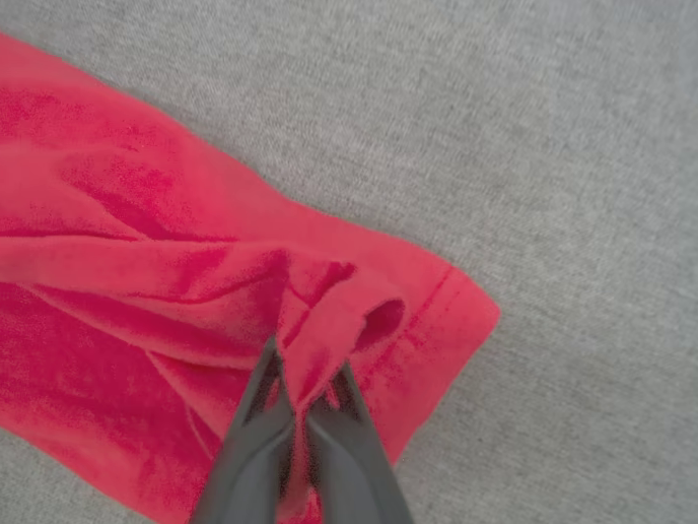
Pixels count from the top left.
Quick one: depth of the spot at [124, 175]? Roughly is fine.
Approx. 0.13 m
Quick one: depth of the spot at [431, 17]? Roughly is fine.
Approx. 0.17 m
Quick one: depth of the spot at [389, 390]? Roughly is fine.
Approx. 0.14 m
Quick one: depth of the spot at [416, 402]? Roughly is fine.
Approx. 0.14 m
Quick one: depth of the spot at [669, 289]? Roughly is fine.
Approx. 0.16 m
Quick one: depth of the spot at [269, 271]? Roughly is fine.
Approx. 0.12 m
